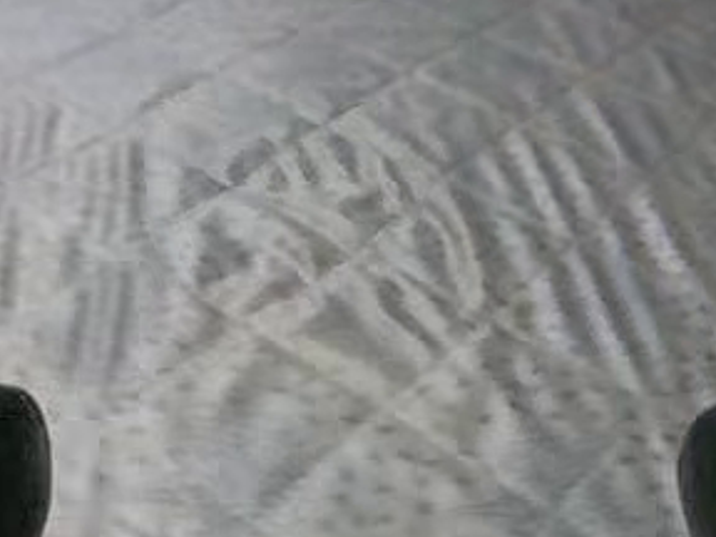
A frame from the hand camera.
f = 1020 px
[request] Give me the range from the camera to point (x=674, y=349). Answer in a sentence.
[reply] Point (x=674, y=349) has a depth from the camera of 55.4 cm.
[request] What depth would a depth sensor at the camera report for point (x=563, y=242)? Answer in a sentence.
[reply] The estimated depth of point (x=563, y=242) from the camera is 62.0 cm.
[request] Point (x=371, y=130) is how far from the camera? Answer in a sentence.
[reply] The camera is separated from point (x=371, y=130) by 69.8 cm.
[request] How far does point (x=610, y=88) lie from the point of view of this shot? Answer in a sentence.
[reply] The camera is separated from point (x=610, y=88) by 76.9 cm.
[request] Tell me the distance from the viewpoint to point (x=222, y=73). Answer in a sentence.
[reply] Looking through the camera, point (x=222, y=73) is about 73.9 cm away.
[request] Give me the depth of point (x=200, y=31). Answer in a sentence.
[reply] From the viewpoint of this photo, point (x=200, y=31) is 78.4 cm away.
